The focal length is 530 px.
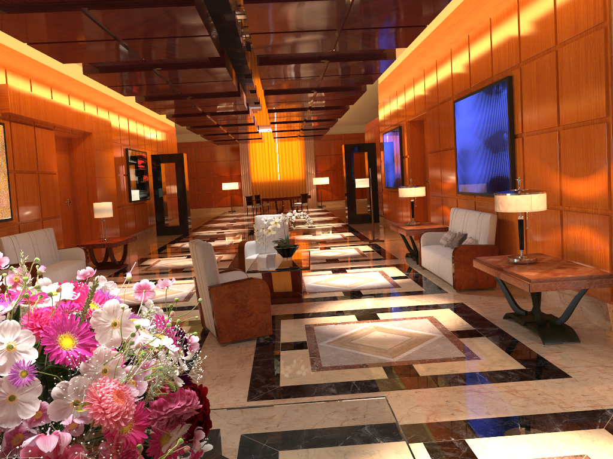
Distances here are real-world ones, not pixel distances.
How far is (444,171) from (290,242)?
3012 mm

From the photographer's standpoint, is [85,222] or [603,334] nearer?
[603,334]

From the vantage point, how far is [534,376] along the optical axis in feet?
12.5

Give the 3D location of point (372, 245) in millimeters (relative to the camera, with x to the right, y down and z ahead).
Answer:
(1415, 793, 11346)

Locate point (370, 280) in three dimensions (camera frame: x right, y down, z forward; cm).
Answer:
(92, 103, 762)

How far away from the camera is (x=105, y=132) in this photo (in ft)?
39.8

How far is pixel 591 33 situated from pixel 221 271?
4125mm

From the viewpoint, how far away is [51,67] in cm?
988

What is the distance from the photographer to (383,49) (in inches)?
313

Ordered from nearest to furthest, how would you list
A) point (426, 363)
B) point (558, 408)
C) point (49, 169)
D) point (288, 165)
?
1. point (558, 408)
2. point (426, 363)
3. point (49, 169)
4. point (288, 165)

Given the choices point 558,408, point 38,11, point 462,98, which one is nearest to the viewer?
point 558,408

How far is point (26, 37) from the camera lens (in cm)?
600

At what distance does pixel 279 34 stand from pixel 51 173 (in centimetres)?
547

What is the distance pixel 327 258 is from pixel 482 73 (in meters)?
4.33

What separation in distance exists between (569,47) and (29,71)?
820 cm

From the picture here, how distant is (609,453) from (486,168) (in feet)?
15.6

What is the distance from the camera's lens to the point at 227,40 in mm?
9887

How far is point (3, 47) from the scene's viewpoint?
8149mm

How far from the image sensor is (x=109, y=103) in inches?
516

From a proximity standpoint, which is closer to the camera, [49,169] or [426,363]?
[426,363]

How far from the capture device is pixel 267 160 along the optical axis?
27.8 meters

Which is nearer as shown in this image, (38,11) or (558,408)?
(558,408)

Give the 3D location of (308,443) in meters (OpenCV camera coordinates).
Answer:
(0.01, 0.68, 1.53)
